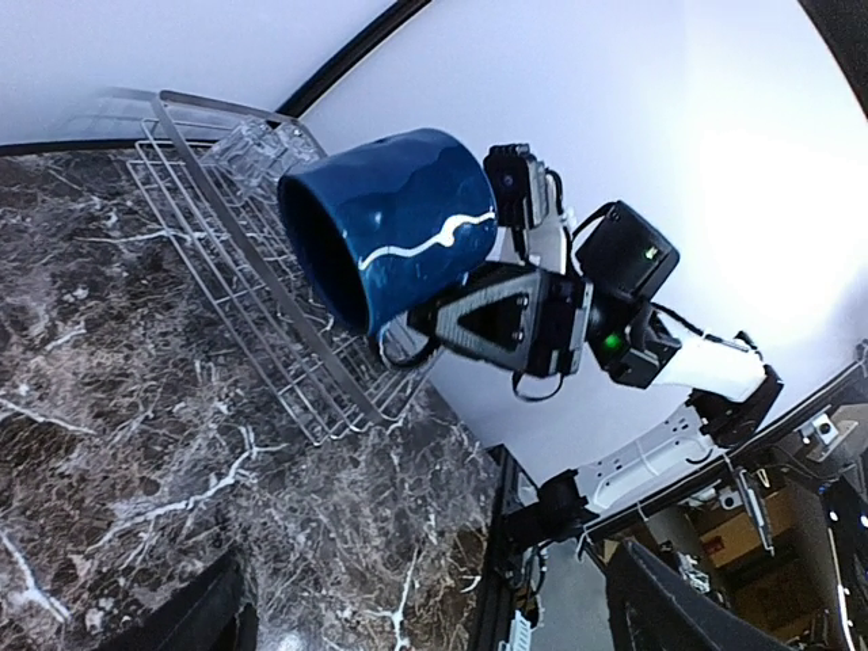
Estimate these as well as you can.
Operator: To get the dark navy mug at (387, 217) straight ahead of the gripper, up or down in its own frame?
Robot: up
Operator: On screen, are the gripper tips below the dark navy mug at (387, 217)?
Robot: yes
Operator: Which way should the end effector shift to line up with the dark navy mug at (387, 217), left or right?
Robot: left
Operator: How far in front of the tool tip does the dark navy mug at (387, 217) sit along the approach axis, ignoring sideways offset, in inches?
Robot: 5.0in
